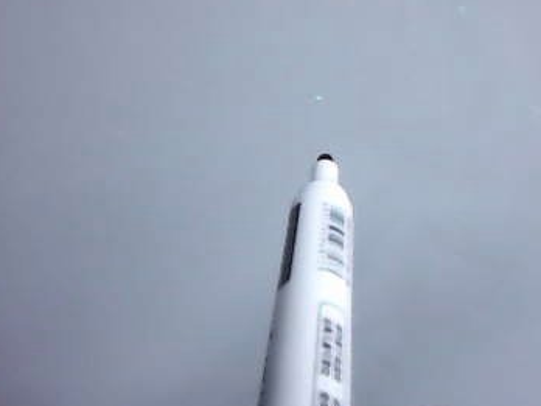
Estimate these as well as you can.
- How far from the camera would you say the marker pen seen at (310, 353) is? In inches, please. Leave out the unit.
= 4.7
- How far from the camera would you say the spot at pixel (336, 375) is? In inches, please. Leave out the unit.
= 4.7
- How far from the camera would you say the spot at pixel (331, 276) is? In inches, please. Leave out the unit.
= 5.4
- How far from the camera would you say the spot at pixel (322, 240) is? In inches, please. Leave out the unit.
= 5.7
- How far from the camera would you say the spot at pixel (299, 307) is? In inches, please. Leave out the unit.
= 5.1
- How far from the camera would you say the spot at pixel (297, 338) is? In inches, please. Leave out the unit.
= 4.8
